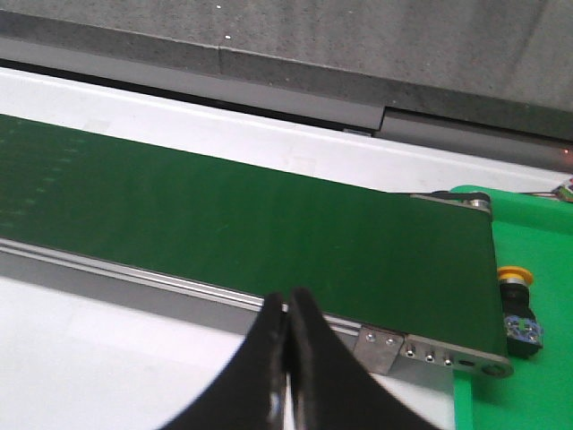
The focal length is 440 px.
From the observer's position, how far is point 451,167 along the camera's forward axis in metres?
0.58

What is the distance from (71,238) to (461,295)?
32.8 centimetres

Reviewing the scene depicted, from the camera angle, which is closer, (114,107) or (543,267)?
(543,267)

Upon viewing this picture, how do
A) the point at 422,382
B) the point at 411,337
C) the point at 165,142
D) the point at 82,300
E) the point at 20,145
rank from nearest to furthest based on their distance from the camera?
the point at 411,337
the point at 422,382
the point at 82,300
the point at 20,145
the point at 165,142

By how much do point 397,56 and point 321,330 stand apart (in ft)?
1.79

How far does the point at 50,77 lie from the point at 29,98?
0.06 meters

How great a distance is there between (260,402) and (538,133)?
22.89 inches

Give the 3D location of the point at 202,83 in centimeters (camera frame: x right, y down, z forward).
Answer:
(-11.3, -16.9, 61.8)

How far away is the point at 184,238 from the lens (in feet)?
1.26

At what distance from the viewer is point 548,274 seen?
46.8 centimetres

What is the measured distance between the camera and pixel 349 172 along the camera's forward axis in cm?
55.9

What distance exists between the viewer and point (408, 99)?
55.0 centimetres

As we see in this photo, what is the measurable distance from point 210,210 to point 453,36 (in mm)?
445

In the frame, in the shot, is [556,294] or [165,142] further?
[165,142]

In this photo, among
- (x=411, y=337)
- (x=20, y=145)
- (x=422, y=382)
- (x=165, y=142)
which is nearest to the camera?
(x=411, y=337)

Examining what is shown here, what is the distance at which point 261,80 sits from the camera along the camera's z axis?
0.58 m

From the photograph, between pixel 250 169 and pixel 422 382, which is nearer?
pixel 422 382

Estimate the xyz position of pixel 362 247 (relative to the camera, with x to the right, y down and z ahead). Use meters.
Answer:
(0.069, 0.038, 0.390)

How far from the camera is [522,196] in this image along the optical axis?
0.50 meters

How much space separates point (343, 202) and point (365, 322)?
12.5 centimetres

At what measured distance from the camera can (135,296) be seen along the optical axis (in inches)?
16.64

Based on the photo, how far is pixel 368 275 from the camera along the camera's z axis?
1.215 feet

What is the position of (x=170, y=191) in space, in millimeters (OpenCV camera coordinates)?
(-108, -13, 421)
